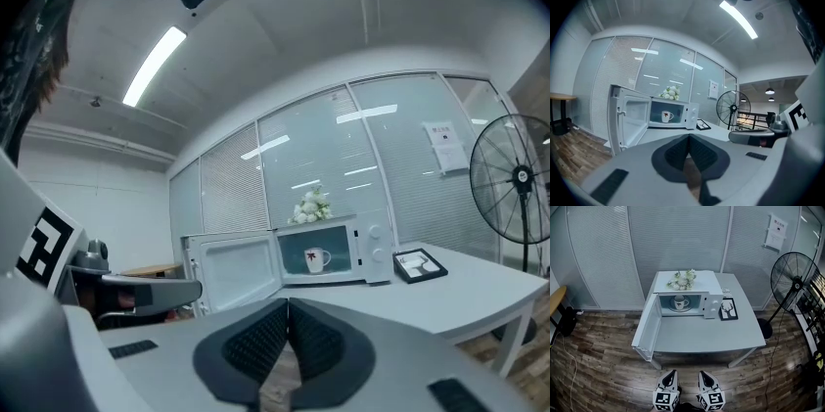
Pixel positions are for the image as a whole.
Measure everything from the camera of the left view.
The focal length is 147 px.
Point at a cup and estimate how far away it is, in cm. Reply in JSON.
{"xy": [316, 260], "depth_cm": 56.7}
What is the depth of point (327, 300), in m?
0.422
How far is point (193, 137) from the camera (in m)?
2.075
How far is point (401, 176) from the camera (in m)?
0.970
